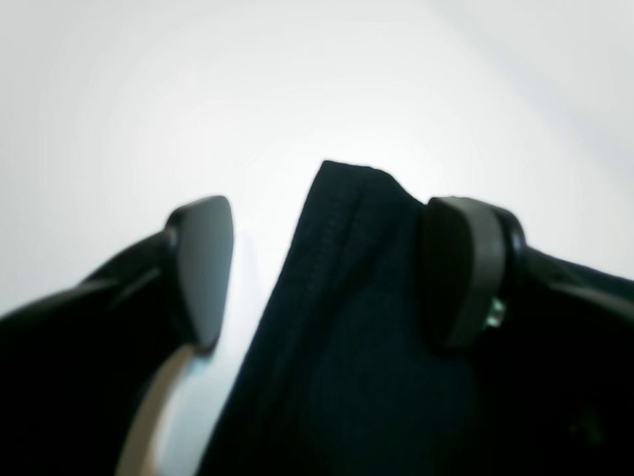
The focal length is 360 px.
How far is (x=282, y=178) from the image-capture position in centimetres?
14.2

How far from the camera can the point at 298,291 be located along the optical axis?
4.37 inches

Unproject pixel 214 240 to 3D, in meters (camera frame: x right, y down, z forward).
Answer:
(-0.027, 0.001, 0.098)

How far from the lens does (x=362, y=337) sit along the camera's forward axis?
0.107 m

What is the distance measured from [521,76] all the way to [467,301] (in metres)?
0.130

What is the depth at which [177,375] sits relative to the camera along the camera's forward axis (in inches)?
4.68

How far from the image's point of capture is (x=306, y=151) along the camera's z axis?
0.479 ft

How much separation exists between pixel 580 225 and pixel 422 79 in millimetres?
87

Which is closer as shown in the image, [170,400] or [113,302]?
[113,302]

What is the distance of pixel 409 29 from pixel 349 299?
0.133 metres

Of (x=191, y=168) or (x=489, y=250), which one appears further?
(x=191, y=168)

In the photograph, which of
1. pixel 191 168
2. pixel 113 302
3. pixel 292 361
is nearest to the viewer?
pixel 113 302

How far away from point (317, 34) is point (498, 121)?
90 millimetres

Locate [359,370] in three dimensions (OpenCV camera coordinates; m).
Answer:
(0.013, 0.039, 0.104)

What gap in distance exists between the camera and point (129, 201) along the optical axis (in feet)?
0.462

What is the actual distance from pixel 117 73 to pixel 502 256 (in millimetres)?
173

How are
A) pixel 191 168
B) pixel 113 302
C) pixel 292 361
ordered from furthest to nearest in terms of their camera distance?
pixel 191 168, pixel 292 361, pixel 113 302

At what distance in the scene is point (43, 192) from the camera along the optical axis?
144mm

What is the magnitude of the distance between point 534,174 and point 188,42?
161 millimetres

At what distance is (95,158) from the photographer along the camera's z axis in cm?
14.8

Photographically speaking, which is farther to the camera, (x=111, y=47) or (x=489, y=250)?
(x=111, y=47)

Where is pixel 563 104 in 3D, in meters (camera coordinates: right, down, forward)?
(0.106, -0.057, 0.150)

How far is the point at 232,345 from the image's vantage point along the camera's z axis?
0.115m
